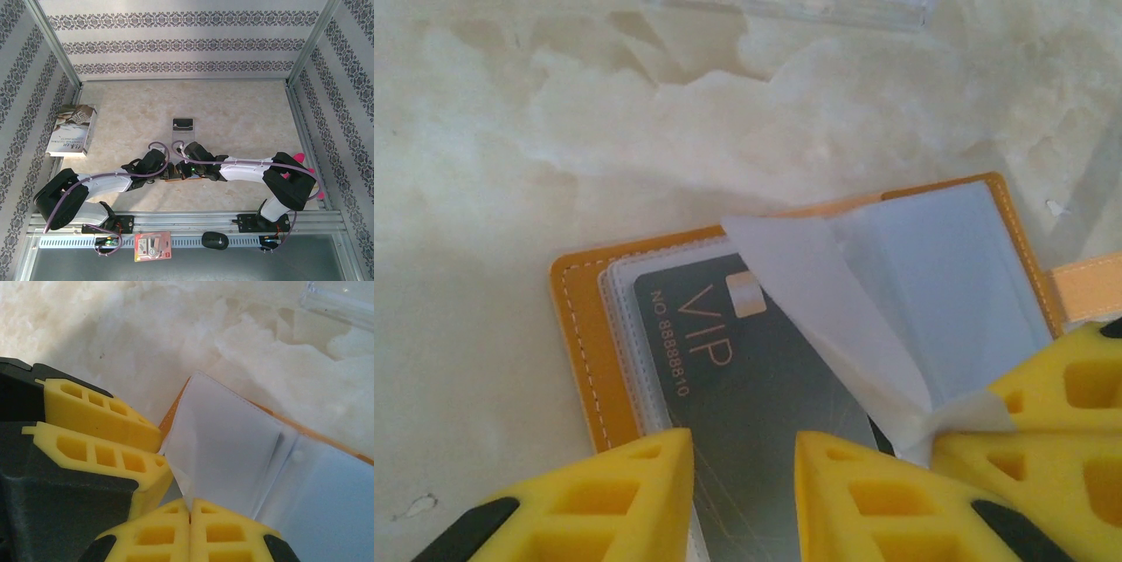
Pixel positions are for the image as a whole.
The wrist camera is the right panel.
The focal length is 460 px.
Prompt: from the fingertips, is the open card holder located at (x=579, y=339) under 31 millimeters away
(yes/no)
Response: No.

